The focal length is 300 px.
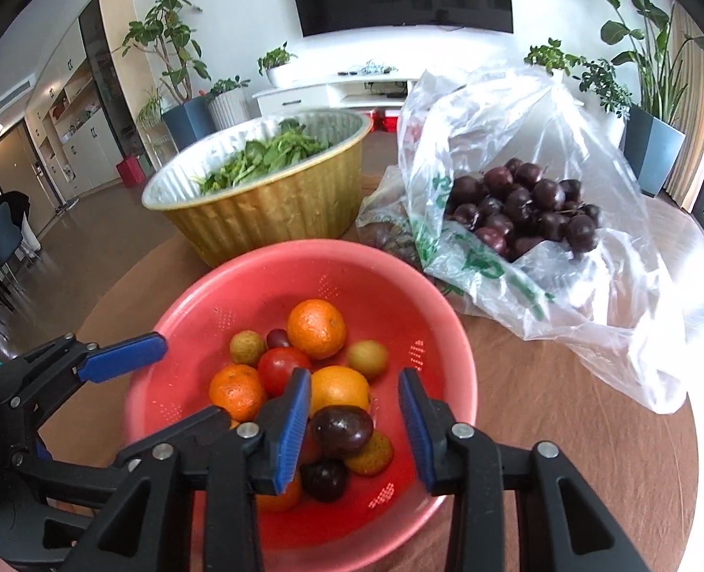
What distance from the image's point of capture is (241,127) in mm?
344

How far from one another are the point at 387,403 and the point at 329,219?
0.164 metres

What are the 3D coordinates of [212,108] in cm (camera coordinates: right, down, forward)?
(-100.5, -129.9, 165.9)

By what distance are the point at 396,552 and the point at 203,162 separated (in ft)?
1.448

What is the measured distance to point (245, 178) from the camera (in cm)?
28.7

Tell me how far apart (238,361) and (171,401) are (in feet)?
0.180

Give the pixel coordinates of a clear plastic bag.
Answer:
[543,171]

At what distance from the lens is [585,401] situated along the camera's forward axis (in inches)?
5.64

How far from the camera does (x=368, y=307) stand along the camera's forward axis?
18.5cm

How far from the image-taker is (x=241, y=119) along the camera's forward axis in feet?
5.856

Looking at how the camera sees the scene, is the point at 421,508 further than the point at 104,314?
No

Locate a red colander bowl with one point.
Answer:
(352, 267)

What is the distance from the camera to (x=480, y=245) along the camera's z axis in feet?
0.579

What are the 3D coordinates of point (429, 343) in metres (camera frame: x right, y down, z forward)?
(0.039, 0.029, 0.143)

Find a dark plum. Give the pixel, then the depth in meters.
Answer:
(343, 432), 0.115 meters

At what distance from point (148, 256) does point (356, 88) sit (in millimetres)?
1912

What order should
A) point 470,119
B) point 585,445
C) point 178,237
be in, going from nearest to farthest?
1. point 585,445
2. point 470,119
3. point 178,237

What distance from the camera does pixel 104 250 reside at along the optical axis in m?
1.477

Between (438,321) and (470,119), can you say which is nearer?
(438,321)

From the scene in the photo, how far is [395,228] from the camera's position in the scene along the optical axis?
229 mm
